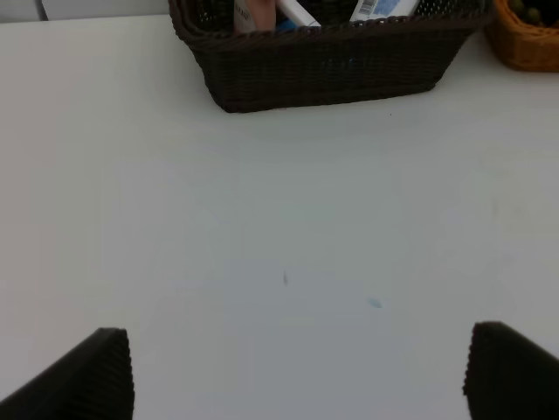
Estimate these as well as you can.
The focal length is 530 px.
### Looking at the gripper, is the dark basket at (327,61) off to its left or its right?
right

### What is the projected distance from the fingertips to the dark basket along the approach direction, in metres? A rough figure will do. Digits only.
0.38

